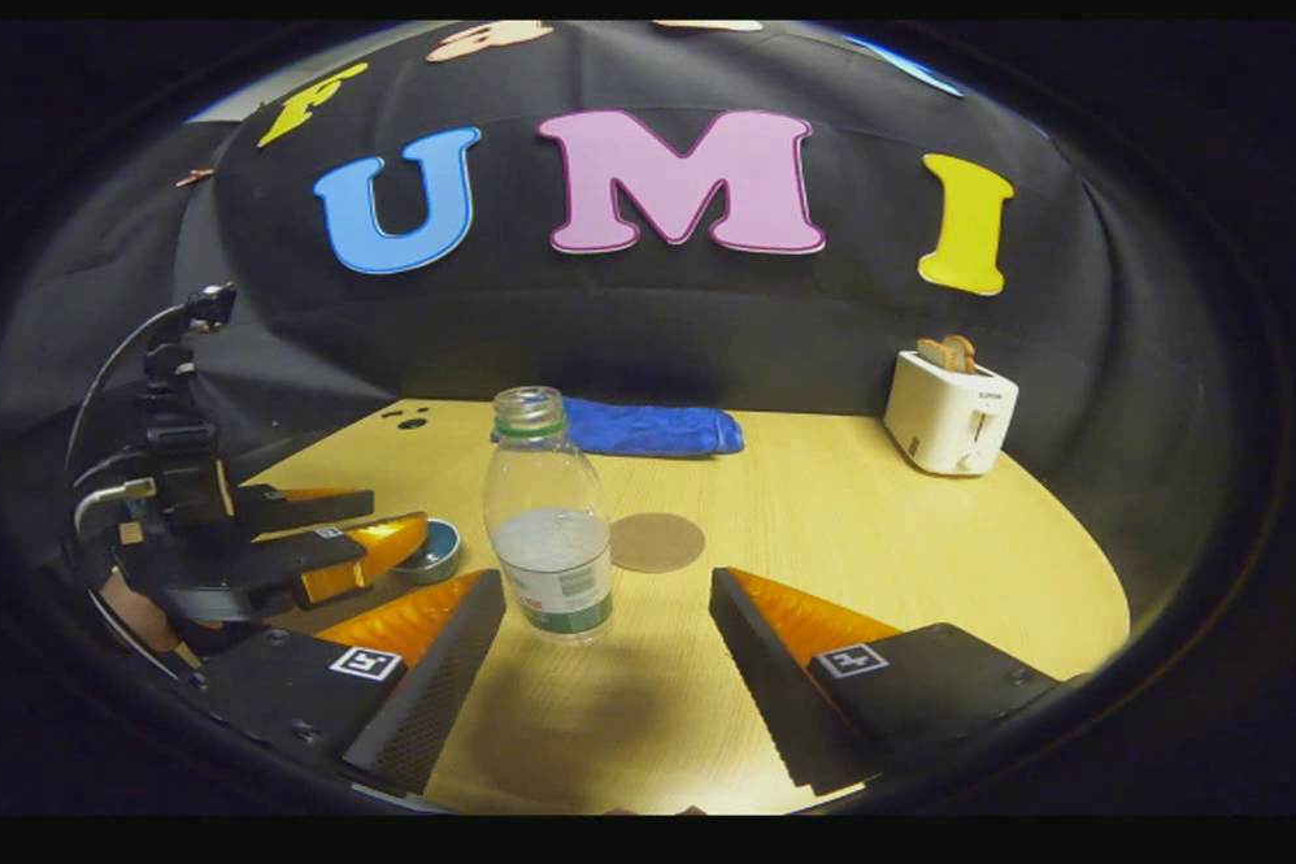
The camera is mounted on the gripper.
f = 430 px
Which is more close to camera, the bottle or the round brown coaster? Answer: the bottle
how wide the bottle is? No need to be exact. Answer: 6 cm
Please determine how far apart the bottle at [543, 511] and the round brown coaster at [659, 539] are. No need to be exact. Answer: 25 cm
